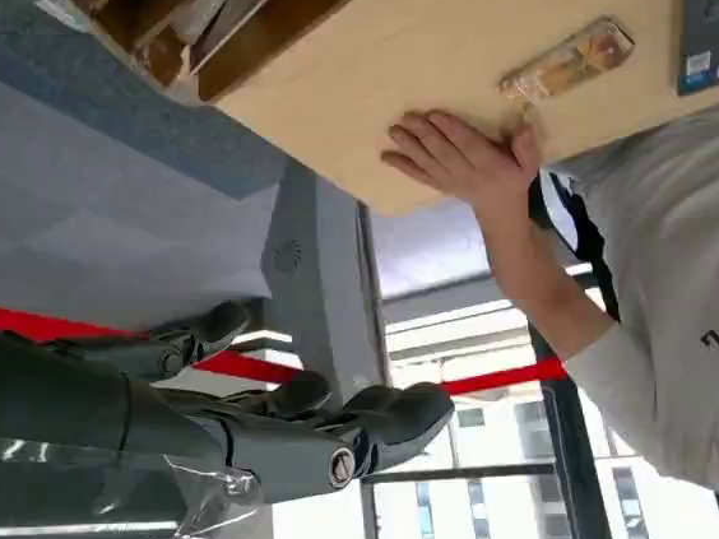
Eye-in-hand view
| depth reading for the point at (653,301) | 0.836 m |
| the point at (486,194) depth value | 0.608 m |
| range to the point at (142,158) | 1.810 m |
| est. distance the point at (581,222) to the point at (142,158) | 1.382 m |
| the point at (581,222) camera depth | 1.170 m |
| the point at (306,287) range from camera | 1.383 m |
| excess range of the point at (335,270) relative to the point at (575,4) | 1.024 m |
